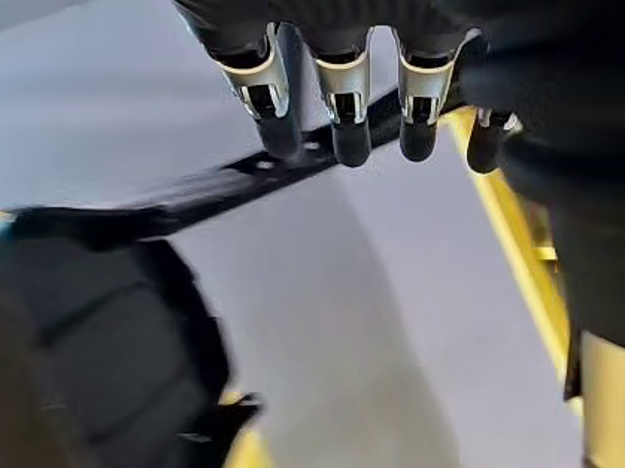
**how far between the surface at (243,36) and the surface at (175,428)
Use inches. Tell me briefly.**
The surface at (243,36) and the surface at (175,428) sit about 5.2 in from each other.

**how far between the surface at (237,48) and the surface at (306,316)
Use inches. Tell me briefly.**
The surface at (237,48) and the surface at (306,316) sit about 25.9 in from each other.

**how far between the surface at (340,117) and the surface at (35,219)
Use inches. Tell me briefly.**
The surface at (340,117) and the surface at (35,219) sit about 4.0 in from each other.

